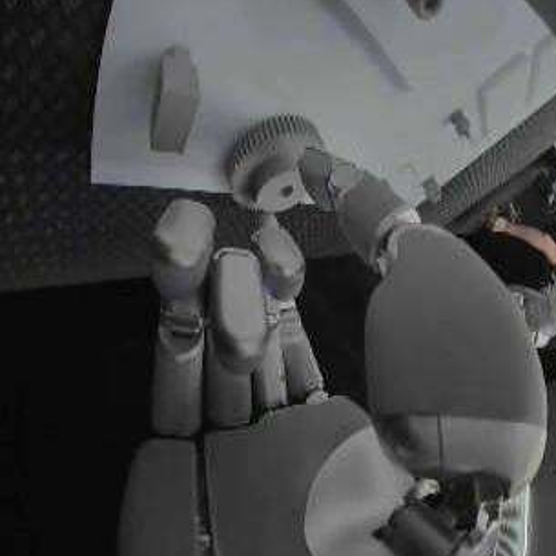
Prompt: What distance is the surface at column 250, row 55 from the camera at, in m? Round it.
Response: 0.08 m

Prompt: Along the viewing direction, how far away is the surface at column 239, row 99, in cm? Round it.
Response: 10 cm

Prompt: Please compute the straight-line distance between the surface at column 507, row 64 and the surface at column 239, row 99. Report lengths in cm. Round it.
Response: 20 cm

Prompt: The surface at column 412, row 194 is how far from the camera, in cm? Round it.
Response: 28 cm

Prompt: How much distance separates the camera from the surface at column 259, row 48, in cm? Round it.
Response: 8 cm

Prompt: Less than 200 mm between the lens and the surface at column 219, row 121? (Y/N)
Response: Y

